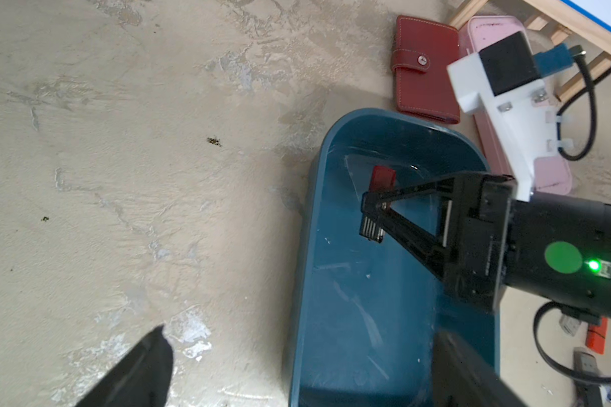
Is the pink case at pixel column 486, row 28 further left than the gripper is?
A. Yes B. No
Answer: B
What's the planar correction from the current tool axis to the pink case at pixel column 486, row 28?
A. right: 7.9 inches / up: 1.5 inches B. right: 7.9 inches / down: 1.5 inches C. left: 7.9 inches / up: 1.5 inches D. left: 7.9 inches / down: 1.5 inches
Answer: A
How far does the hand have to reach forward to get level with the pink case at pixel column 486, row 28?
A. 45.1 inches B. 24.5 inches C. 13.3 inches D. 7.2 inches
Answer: C
